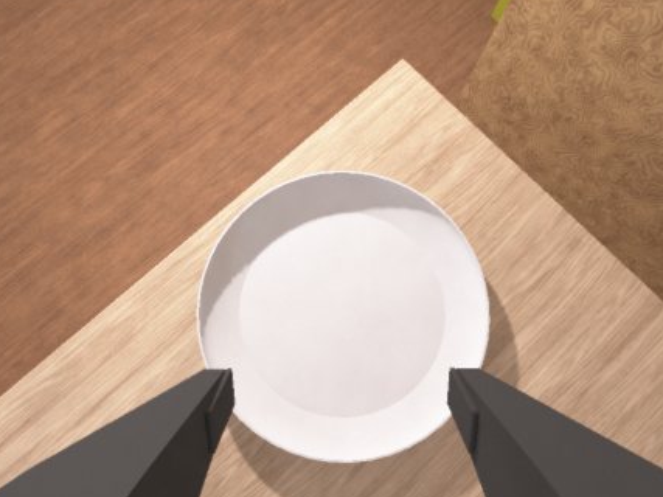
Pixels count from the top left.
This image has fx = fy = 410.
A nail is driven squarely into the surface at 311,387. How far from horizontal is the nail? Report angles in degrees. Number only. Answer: 90
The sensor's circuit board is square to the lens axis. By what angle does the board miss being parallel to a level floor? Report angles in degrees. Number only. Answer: 15
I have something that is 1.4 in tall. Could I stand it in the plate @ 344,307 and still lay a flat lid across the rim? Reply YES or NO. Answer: NO
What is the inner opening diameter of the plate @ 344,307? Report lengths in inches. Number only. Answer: 10.6
